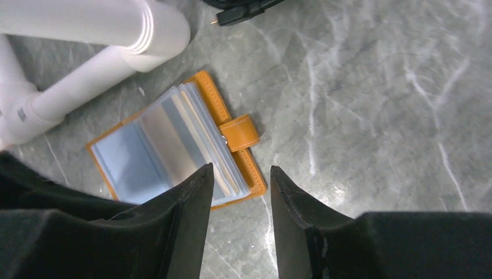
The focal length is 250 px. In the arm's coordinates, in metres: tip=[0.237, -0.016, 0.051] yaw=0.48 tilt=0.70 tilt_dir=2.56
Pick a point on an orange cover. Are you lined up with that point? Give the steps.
Orange cover: at (243, 138)
Going straight down, the gripper lands at: (265, 148)
Error right in the picture ~ -0.013 m
Error up in the picture ~ 0.010 m
Picture right, in the arm's axes = (cos(yaw), sin(yaw)) = (cos(0.48), sin(0.48)) = (0.887, 0.462)
Picture up, in the arm's axes = (-sin(yaw), cos(yaw)) = (-0.462, 0.887)
Move = error right * picture right + error up * picture up = -0.013 * (0.887, 0.462) + 0.010 * (-0.462, 0.887) = (-0.016, 0.003) m
New position = tip + move = (0.237, -0.016) + (-0.016, 0.003) = (0.221, -0.013) m
Distance to move = sqrt((-0.016)**2 + 0.003**2) = 0.016 m
Lined up (within 0.02 m)? 0.016 < 0.02, so yes
